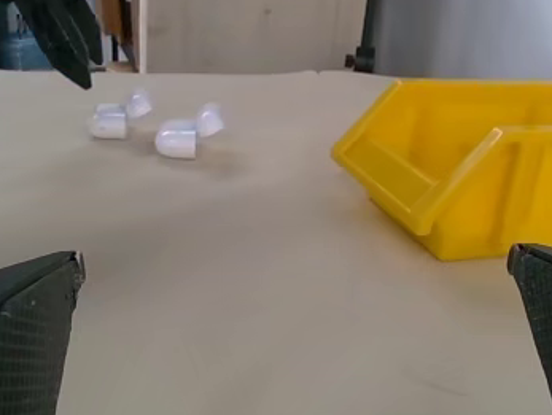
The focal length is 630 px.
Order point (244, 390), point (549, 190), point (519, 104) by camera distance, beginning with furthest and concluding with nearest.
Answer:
point (519, 104)
point (549, 190)
point (244, 390)

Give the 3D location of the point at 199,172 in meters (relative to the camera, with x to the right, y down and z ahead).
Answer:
(-0.057, -0.026, 0.462)

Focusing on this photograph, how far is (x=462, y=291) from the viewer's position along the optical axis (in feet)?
1.07

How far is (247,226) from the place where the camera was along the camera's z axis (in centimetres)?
38.1

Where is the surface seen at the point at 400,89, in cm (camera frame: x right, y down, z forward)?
(8.2, -7.8, 41.9)

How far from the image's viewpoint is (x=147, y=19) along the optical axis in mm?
1027

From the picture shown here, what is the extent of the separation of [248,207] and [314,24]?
0.77m

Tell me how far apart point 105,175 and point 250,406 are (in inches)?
10.30

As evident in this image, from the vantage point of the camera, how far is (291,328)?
0.28 m

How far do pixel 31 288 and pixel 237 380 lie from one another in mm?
170

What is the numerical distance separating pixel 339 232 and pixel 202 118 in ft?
0.49

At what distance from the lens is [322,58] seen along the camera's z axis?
3.722 ft

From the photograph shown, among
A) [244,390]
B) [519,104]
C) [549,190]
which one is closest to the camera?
[244,390]

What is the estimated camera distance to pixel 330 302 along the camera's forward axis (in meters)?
0.30

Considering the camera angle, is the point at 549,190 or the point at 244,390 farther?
the point at 549,190

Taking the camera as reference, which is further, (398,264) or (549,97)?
(549,97)

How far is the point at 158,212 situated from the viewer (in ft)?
1.28

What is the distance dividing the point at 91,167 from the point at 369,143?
0.20 metres

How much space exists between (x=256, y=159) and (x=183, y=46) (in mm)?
625

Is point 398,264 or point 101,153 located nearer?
point 398,264

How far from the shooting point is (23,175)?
43.0cm

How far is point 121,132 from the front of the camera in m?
0.51

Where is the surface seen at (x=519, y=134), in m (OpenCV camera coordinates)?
(0.123, -0.037, 0.317)
